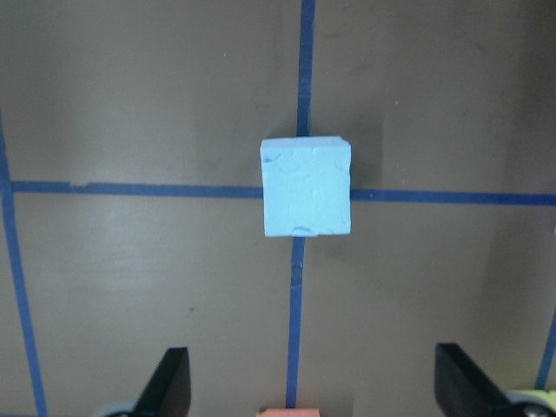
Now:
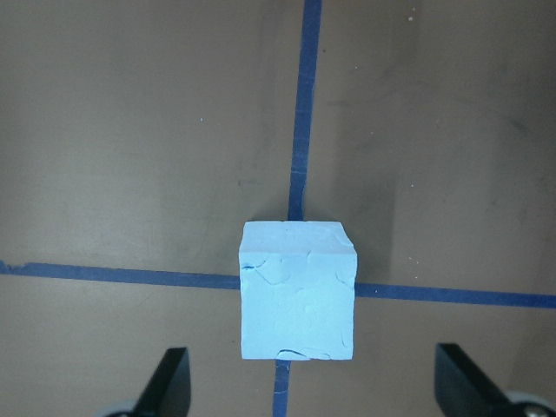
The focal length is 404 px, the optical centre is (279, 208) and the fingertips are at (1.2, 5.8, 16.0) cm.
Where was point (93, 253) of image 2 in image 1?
[141, 172]
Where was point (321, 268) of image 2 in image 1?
[323, 159]
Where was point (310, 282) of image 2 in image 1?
[315, 170]
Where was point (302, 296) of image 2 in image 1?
[310, 182]
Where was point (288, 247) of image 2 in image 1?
[298, 146]
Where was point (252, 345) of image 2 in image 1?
[273, 224]
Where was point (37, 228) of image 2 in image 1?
[96, 152]
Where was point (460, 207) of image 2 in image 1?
[437, 120]
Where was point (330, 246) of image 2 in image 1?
[330, 143]
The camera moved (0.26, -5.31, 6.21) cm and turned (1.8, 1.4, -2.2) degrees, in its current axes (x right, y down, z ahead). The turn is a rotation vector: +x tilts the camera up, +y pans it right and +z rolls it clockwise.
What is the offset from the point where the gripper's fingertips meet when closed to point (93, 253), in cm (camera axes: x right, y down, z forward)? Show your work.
Same point in image 1: (141, 172)
Lens distortion: small
Corrected for the turn = (141, 172) rotated by (-1.8, -1.4, 2.2) degrees = (132, 179)
Parallax in y = 179 − 253 = -74 px
Pixels from centre = 179 − 208 = -29 px
Depth = (focal length × move down − pixels from centre × move ahead) ÷ parallax = (404 × (-5.31) − (-29) × 6.21) ÷ (-74) = (-2145.24 − (-180.09)) ÷ (-74) = -1965.15 ÷ (-74) = 26.6 cm
Right of the camera = (x − centre x) × depth ÷ focal length = (93 − 279) × 26.6 ÷ 404 = -12.2 cm
Down from the camera = (y − centre y) × depth ÷ focal length = (253 − 208) × 26.6 ÷ 404 = 3.0 cm
Offset = (right, down, depth) − fingertips = (-12.2, 3.0, 26.6) − (1.2, 5.8, 16.0) = (-13.4, -2.8, 10.6) cm
If I closed now, would that point be between the fingertips? no
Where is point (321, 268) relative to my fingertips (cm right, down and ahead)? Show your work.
Same point in image 1: (323, 159)
Lens distortion: small
Corrected for the turn = (323, 159) rotated by (-1.8, -1.4, 2.2) degrees = (315, 173)
Parallax in y = 173 − 268 = -95 px
Pixels from centre = 173 − 208 = -35 px
Depth = (focal length × move down − pixels from centre × move ahead) ÷ parallax = (404 × (-5.31) − (-35) × 6.21) ÷ (-95) = (-2145.24 − (-217.35)) ÷ (-95) = -1927.89 ÷ (-95) = 20.3 cm
Right of the camera = (x − centre x) × depth ÷ focal length = (321 − 279) × 20.3 ÷ 404 = 2.1 cm
Down from the camera = (y − centre y) × depth ÷ focal length = (268 − 208) × 20.3 ÷ 404 = 3.0 cm
Offset = (right, down, depth) − fingertips = (2.1, 3.0, 20.3) − (1.2, 5.8, 16.0) = (0.9, -2.8, 4.3) cm
If I closed now, would that point be between the fingertips? no
